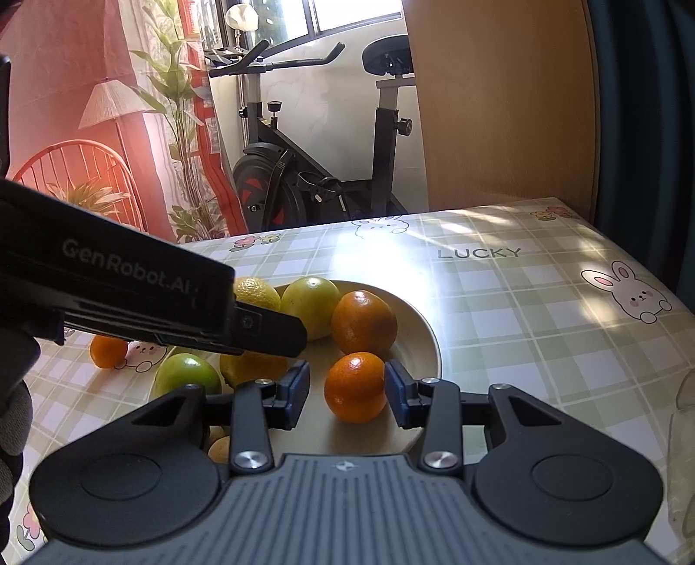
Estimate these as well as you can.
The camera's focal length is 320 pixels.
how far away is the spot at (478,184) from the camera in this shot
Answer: 502 millimetres
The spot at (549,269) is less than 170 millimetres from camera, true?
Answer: nope
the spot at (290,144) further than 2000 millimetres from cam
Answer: nope
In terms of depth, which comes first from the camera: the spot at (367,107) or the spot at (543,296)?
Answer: the spot at (543,296)
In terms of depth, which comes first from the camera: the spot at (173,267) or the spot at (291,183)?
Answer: the spot at (173,267)
